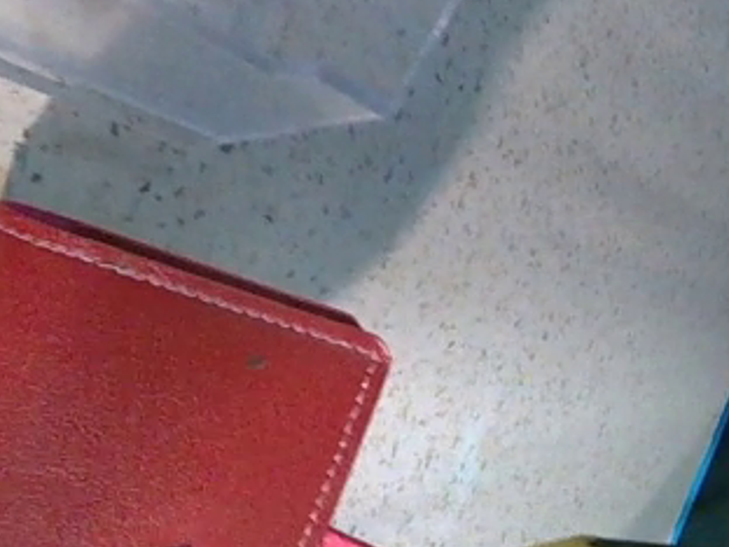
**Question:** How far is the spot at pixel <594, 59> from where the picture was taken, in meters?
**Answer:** 0.324 meters.

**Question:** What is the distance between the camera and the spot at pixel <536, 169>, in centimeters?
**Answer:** 31.7 centimeters.

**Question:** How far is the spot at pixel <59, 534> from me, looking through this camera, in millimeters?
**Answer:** 154 millimeters.

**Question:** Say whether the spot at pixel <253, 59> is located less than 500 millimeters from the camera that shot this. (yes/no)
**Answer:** Yes.

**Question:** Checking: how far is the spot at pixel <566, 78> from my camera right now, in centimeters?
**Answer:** 31.2 centimeters.

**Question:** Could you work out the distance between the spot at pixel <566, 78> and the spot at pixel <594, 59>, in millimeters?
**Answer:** 19 millimeters.

